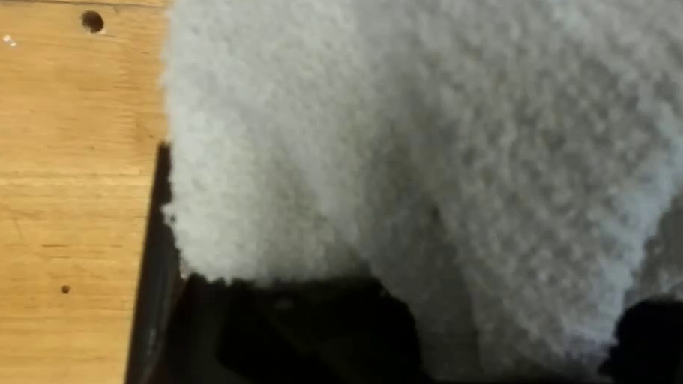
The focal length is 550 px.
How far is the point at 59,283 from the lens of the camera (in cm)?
28.7

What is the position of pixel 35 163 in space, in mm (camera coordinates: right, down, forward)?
(-146, -14, 269)

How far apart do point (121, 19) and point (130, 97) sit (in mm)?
35

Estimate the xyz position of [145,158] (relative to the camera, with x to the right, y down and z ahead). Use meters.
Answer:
(-0.093, -0.016, 0.266)

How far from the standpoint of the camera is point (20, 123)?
26.3cm

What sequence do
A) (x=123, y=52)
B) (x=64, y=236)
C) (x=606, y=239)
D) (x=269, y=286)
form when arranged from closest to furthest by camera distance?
(x=606, y=239) → (x=269, y=286) → (x=123, y=52) → (x=64, y=236)

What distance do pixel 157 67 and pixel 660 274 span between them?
223mm

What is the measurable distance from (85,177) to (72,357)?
10.2cm

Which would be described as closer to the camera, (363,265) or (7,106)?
(363,265)

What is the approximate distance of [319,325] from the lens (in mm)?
97

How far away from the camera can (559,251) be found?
86 mm

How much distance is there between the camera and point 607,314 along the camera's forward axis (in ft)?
0.283

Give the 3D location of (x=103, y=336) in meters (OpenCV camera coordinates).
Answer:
(-0.125, 0.076, 0.296)

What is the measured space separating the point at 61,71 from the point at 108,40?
1.06 inches

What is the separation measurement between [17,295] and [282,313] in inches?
9.73

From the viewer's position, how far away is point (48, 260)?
0.284 metres

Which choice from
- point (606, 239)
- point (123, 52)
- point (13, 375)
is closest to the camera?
point (606, 239)

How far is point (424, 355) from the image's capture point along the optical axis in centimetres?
9.7

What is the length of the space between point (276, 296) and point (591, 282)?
0.055 meters

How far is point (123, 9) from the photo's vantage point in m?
0.246

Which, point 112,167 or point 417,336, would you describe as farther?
point 112,167

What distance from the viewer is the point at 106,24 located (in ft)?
0.815

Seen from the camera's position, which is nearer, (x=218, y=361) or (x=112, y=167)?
(x=218, y=361)
